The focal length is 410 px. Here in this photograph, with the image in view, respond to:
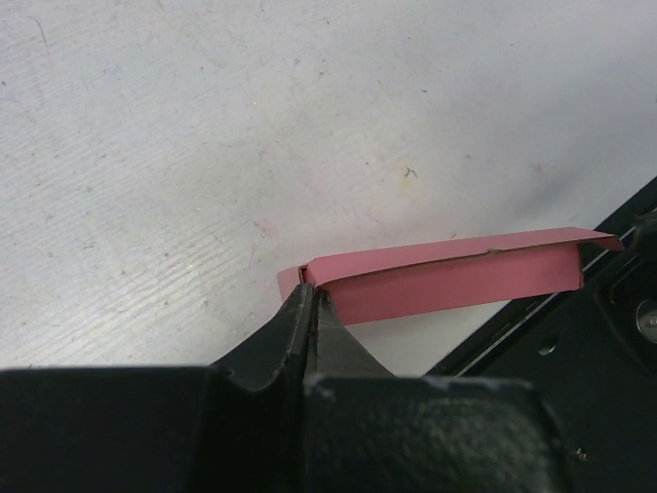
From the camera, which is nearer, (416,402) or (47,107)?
(416,402)

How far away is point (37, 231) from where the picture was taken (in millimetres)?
205

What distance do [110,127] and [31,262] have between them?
8.2 centimetres

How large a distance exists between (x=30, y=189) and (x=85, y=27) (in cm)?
9.9

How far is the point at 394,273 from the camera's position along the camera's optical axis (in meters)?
0.152

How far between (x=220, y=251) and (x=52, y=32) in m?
0.155

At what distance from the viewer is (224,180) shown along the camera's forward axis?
23.0 centimetres

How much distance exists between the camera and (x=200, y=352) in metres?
0.212

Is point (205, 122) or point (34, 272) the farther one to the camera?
point (205, 122)

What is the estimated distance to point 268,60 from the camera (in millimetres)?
248

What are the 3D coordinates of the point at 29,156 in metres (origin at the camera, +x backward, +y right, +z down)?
(-0.210, -0.157, -0.050)

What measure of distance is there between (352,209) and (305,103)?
0.072m

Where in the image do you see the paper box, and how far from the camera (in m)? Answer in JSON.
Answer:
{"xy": [452, 283], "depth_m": 0.160}

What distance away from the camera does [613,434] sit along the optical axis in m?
0.254

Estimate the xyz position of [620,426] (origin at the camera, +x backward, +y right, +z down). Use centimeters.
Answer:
(-25.6, 18.9, 11.3)

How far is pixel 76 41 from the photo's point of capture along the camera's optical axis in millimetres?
226

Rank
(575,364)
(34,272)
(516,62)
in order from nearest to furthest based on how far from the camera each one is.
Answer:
(34,272) < (575,364) < (516,62)

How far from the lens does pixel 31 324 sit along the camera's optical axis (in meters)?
0.197
